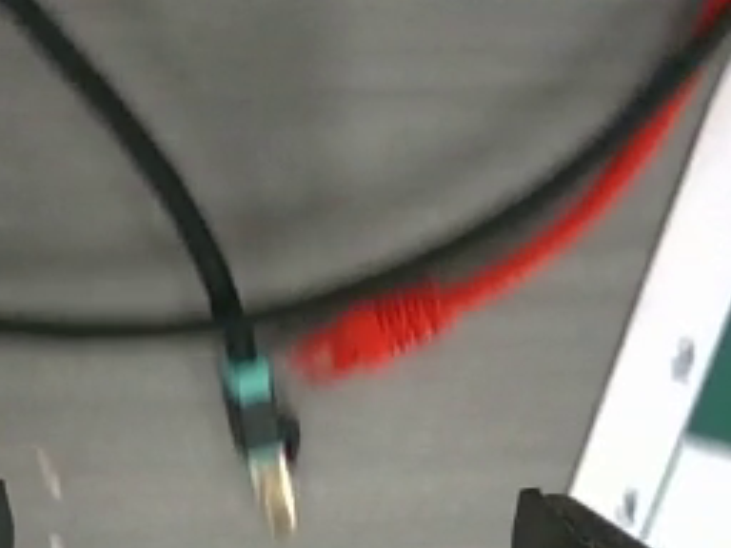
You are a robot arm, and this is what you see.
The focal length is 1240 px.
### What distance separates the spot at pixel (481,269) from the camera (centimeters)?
27

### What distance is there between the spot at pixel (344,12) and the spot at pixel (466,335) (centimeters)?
8

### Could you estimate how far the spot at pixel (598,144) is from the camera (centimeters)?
27

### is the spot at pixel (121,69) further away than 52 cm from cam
no

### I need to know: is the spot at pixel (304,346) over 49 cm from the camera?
no

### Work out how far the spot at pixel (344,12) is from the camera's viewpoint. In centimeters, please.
26

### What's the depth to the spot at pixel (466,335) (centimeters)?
28

